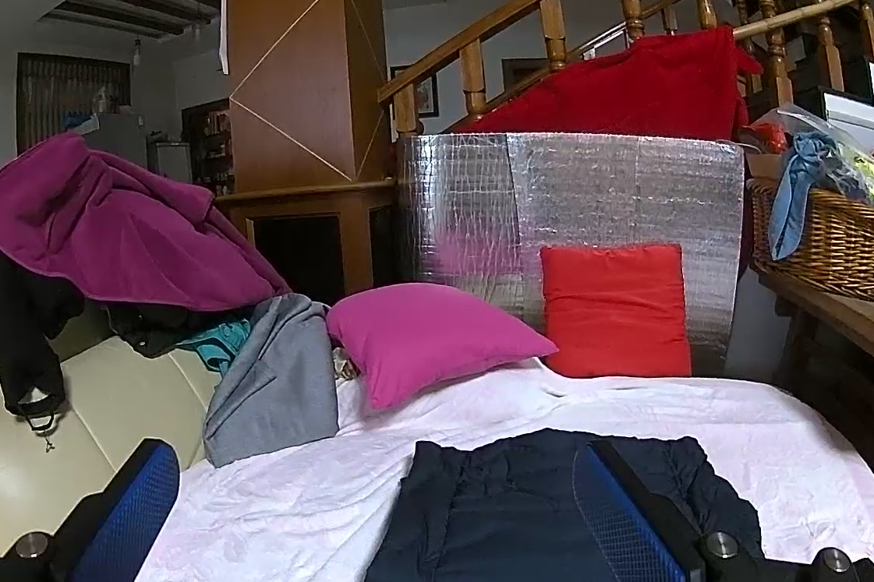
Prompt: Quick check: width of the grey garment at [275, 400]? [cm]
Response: 23.9cm

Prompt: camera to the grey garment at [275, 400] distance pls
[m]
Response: 0.898m

